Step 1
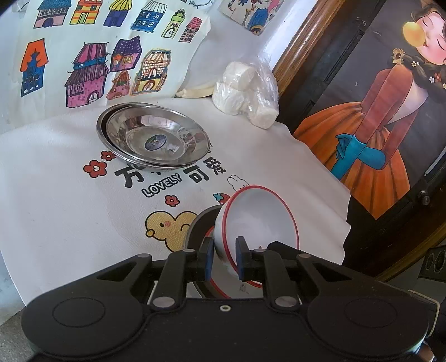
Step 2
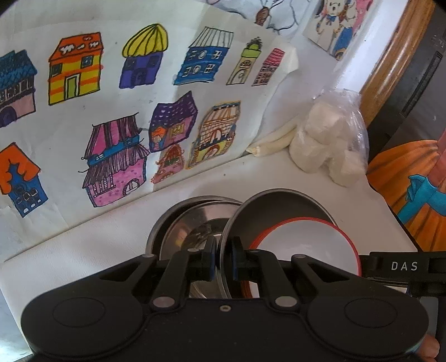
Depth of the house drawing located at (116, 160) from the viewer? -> 7.4 inches
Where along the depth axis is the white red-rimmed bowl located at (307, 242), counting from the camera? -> 6.2 inches
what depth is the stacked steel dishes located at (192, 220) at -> 9.2 inches
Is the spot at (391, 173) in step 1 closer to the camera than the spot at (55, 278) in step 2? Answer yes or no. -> No
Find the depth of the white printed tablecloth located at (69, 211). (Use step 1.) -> 6.8 inches
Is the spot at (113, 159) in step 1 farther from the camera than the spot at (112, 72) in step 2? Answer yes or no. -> Yes
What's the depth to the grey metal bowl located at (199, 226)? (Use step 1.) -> 7.1 inches
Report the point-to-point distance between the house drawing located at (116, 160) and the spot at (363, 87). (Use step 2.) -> 24.1 inches
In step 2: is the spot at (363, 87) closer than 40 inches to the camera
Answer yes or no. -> Yes
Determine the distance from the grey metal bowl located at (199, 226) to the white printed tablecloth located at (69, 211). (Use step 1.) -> 5.5 inches
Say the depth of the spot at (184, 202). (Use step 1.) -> 10.3 inches
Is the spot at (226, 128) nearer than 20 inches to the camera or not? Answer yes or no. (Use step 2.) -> Yes
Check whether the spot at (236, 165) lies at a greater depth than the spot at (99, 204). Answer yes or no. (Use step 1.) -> Yes
